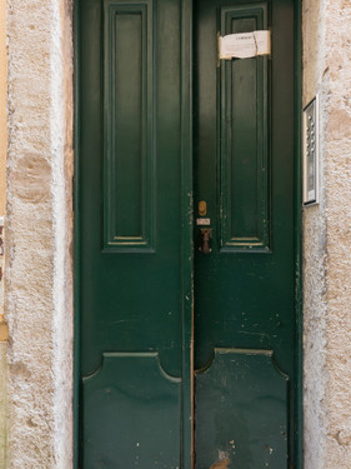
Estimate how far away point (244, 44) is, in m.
2.295
